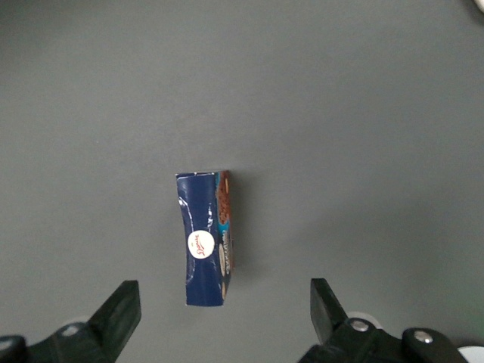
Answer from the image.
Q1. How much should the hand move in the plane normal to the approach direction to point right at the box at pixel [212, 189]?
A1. The gripper should go 1.8 cm to the left and 2.7 cm up.

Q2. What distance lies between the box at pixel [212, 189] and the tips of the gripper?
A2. 13.4 cm away.

